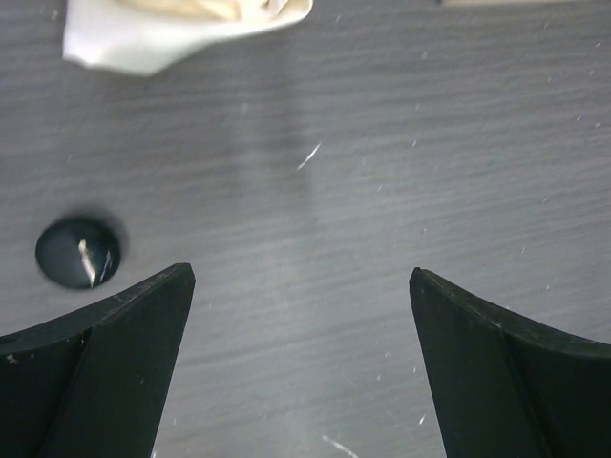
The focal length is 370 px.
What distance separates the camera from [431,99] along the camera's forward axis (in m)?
0.280

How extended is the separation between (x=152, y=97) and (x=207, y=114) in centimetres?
3.5

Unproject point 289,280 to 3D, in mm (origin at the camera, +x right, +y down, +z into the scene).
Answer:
(-12, 38, 289)

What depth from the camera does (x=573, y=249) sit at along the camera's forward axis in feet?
1.133

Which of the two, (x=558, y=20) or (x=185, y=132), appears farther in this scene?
(x=558, y=20)

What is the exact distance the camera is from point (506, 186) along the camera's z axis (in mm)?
312

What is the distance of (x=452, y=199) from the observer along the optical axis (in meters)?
0.304

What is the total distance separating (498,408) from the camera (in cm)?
8.2

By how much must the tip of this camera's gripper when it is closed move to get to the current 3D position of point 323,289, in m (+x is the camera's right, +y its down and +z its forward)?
(0.016, 0.030, 0.148)

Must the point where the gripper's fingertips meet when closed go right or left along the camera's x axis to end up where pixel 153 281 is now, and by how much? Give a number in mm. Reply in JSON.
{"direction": "left", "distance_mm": 47}

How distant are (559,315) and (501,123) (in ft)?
0.663

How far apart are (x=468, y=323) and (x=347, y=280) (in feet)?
0.669

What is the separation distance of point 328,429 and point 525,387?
0.985 ft

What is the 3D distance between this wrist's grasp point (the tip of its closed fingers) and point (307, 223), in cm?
13.4

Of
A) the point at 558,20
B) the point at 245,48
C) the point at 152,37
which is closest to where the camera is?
the point at 152,37

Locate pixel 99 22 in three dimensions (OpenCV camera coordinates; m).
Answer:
(-0.113, -0.114, 0.203)

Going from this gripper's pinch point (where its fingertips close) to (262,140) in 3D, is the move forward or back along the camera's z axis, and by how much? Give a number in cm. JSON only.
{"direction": "forward", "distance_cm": 11.0}

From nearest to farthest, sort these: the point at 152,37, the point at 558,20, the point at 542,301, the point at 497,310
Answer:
the point at 497,310 → the point at 152,37 → the point at 558,20 → the point at 542,301

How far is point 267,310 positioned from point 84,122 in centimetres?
18.0

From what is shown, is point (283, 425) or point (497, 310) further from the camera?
point (283, 425)

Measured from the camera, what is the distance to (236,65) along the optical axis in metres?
0.244

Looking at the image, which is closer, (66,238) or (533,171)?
(66,238)

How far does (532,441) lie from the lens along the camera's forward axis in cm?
7.3

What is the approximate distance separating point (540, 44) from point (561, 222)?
154mm

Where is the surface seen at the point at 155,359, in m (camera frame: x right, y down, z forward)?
(-0.046, 0.039, 0.113)

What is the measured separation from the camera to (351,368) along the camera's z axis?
322mm

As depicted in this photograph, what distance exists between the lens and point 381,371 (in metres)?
0.329
